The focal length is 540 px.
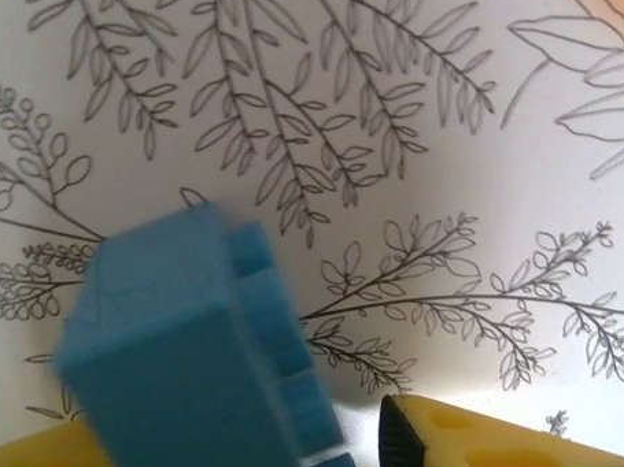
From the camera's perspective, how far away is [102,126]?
0.237 ft

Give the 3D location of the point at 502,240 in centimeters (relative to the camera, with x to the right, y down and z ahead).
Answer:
(3.2, 0.1, 9.4)

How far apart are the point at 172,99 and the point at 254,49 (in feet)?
0.044

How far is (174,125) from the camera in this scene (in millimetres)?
75

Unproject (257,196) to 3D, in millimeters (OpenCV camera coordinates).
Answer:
(-8, -6, 81)

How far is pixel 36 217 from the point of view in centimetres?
7.5

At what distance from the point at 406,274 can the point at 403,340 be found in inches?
0.51

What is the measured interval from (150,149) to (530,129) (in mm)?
59

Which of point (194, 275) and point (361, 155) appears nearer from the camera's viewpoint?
point (194, 275)

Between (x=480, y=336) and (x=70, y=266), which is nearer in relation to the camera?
(x=70, y=266)

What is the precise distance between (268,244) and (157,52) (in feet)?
0.101

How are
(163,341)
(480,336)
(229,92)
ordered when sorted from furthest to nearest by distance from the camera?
(480,336) → (229,92) → (163,341)

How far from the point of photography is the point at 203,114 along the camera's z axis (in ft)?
0.246

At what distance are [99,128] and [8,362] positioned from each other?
0.041 metres

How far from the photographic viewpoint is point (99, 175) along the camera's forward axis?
7.5cm

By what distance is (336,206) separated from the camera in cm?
8.5

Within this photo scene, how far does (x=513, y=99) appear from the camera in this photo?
0.084m

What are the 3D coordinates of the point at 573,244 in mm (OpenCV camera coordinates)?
(46, 2, 97)

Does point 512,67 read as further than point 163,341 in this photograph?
Yes

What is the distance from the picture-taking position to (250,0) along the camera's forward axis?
2.79 inches

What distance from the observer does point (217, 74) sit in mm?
73

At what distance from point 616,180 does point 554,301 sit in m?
0.024

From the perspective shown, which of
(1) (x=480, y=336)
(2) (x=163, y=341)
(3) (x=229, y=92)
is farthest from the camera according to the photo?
(1) (x=480, y=336)
